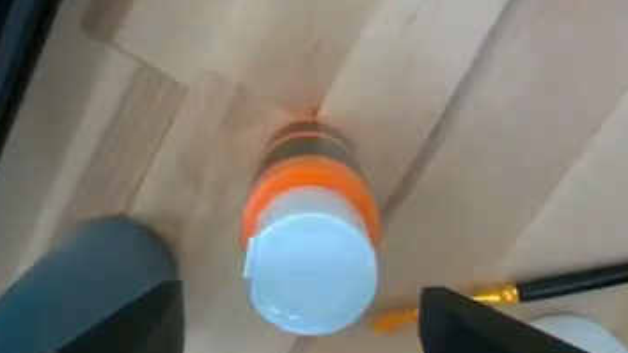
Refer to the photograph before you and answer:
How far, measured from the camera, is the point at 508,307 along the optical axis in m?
0.225

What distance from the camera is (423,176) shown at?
21.3 cm

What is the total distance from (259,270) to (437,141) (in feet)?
0.375

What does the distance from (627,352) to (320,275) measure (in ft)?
0.514

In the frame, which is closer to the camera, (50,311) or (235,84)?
(50,311)

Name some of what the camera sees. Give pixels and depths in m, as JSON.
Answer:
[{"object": "thin brush", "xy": [620, 268], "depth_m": 0.222}, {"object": "small orange-and-black paint bottle", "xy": [306, 238], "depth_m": 0.113}]

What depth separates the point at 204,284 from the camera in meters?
0.222

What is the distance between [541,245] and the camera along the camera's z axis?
221 millimetres

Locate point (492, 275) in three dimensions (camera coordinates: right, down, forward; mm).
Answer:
(67, 38, 224)

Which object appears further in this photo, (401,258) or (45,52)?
(401,258)

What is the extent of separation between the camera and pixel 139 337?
7.8 cm

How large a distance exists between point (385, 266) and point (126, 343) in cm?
15.5

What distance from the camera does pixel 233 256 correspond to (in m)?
0.219

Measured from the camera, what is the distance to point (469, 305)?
97 millimetres

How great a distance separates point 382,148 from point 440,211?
0.107ft

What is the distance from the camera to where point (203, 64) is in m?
0.201

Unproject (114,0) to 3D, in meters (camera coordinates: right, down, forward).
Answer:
(-0.069, -0.060, 0.194)

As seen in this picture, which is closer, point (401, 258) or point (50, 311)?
point (50, 311)
